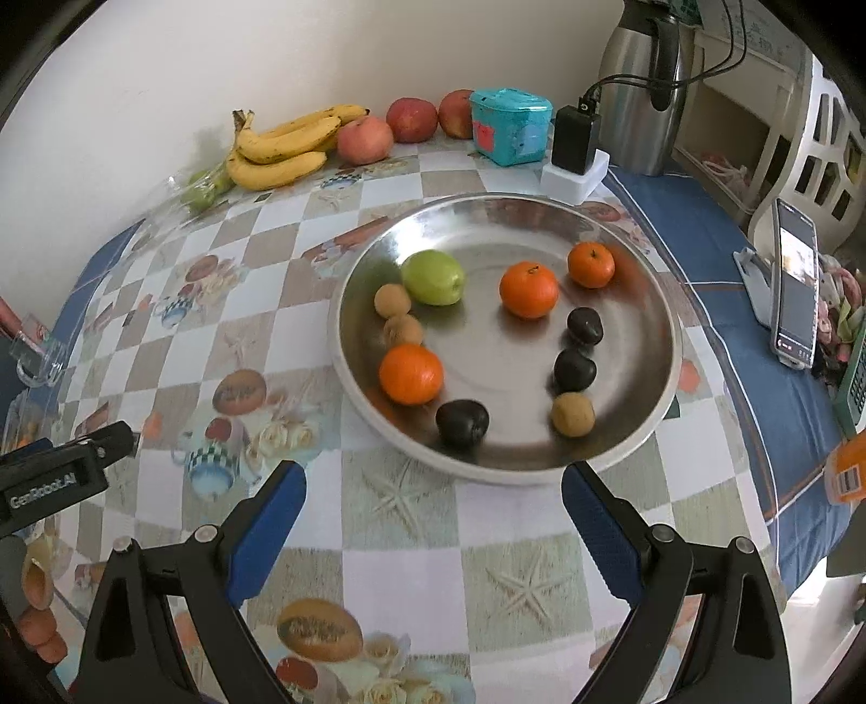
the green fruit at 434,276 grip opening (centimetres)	4.5
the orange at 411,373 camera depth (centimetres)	18.2
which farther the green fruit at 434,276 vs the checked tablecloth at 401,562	green fruit
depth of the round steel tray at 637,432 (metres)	0.147
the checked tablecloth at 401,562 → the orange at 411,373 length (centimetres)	10.5
